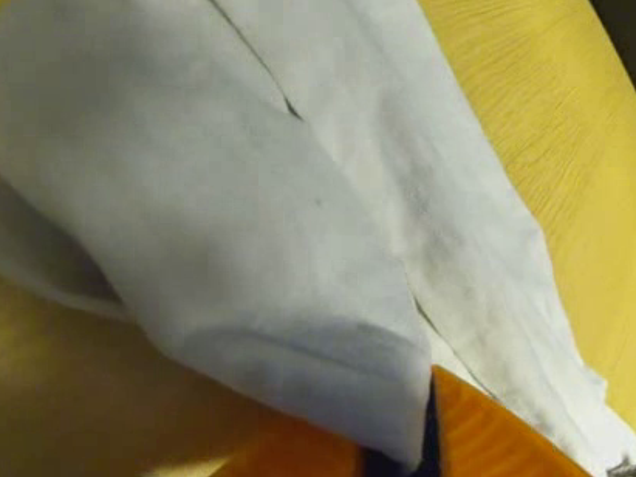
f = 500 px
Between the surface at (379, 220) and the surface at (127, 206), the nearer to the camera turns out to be the surface at (127, 206).
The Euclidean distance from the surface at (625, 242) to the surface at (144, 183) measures 15.5 inches.
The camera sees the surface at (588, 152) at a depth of 13.9 inches.
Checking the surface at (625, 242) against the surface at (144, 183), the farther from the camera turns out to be the surface at (625, 242).
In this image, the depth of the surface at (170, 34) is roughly 5.2 inches.
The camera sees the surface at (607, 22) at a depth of 19.7 inches.
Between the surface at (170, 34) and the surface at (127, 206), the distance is 2.4 inches.
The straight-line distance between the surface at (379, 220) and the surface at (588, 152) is 11.0 inches.
